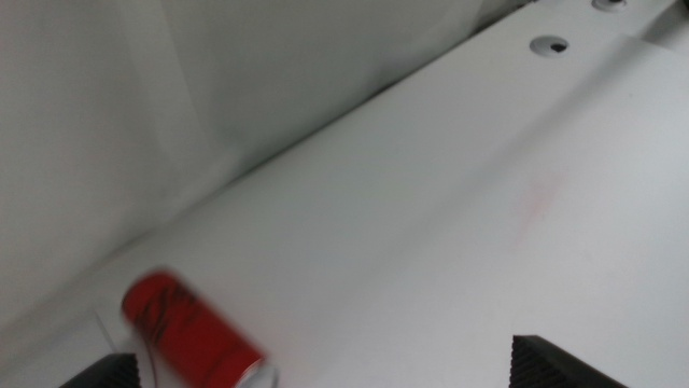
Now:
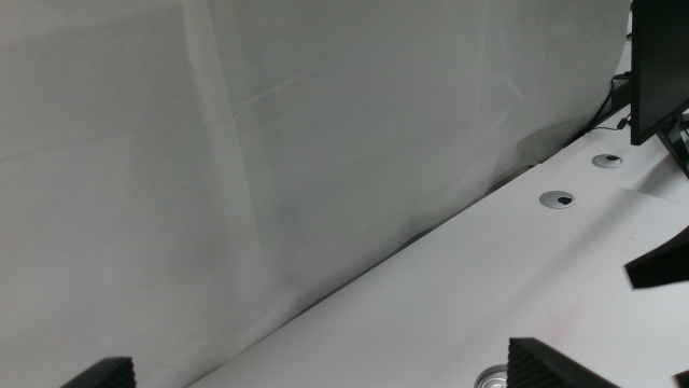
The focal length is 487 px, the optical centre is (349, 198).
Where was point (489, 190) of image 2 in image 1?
[472, 32]
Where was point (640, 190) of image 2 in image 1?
[644, 38]
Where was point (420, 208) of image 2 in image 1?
[389, 52]
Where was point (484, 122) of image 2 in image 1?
out of view
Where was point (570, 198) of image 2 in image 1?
[564, 45]
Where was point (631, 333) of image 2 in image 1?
[620, 202]
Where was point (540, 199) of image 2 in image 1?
[531, 46]
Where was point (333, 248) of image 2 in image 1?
[284, 97]
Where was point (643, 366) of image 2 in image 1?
[629, 239]
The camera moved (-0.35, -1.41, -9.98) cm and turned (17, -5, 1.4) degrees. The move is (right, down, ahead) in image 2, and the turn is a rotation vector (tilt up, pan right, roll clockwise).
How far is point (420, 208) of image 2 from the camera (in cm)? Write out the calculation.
In image 1: (389, 52)
Lens distortion: small
Without the rotation = (389, 52) rotated by (-17, 5, -1.4) degrees = (428, 199)
Disparity in y = 199 - 208 = -9 px, too small to triangulate
Estimated depth ≈ 74.9 cm
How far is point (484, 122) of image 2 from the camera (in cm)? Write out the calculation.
In image 1: out of view, so can't triangulate
Estimated depth ≈ 78.1 cm
